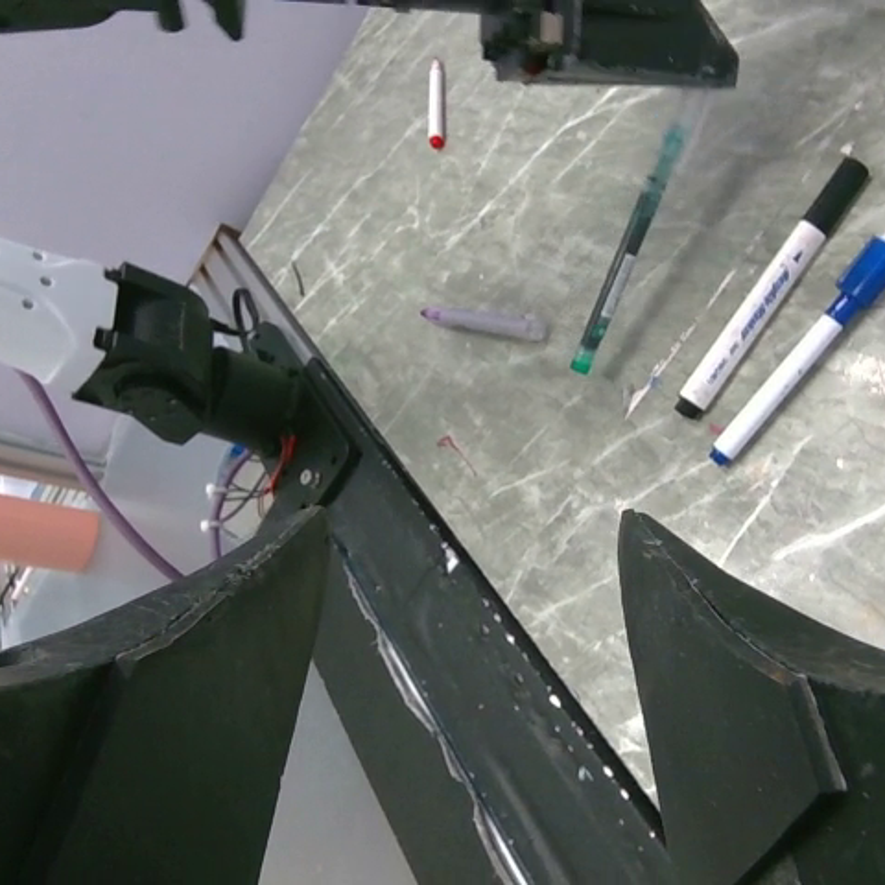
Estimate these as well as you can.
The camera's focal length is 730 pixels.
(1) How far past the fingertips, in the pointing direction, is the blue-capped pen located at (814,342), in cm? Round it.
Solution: 13
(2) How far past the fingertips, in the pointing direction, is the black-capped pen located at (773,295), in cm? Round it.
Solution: 16
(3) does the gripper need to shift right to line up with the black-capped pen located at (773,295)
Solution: yep
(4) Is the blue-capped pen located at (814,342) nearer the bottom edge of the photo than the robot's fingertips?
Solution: nope
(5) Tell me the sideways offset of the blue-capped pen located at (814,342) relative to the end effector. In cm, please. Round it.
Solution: 13 right
